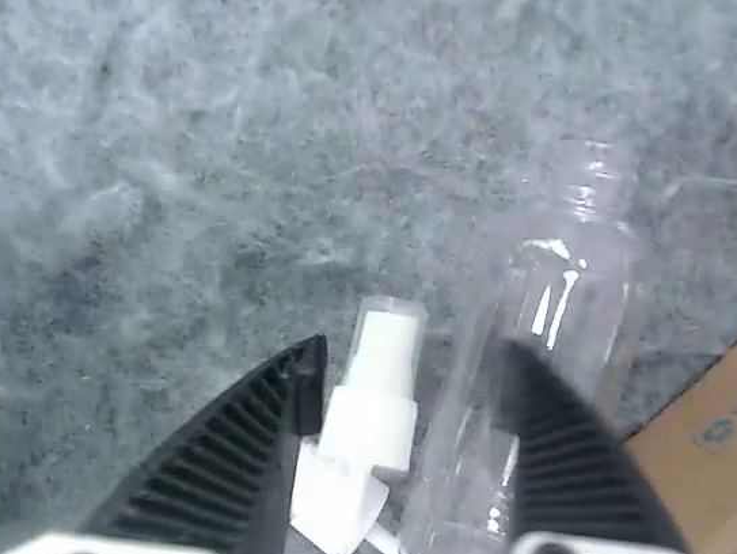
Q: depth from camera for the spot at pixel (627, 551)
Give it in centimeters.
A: 7.6
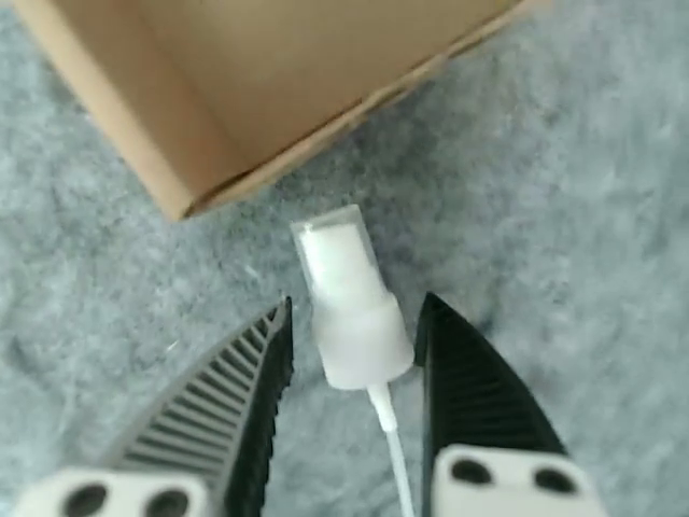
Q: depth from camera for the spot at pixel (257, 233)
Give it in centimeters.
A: 12.4
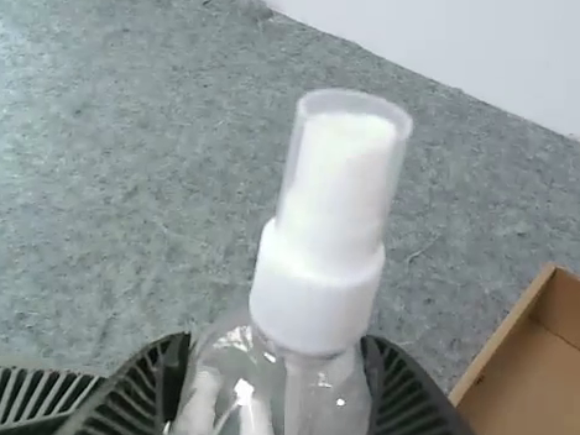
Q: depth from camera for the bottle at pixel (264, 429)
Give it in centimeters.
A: 12.0
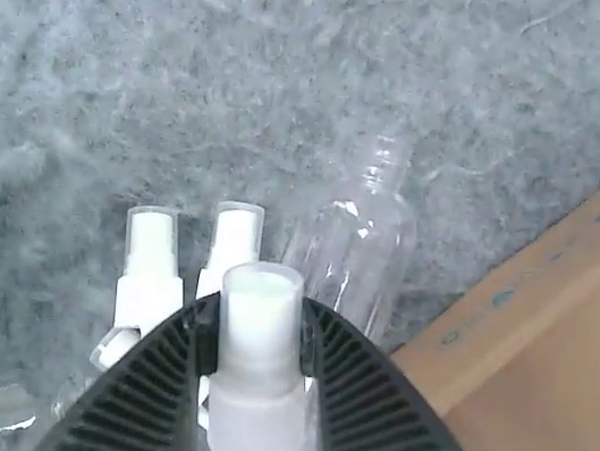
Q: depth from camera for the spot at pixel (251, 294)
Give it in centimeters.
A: 12.3
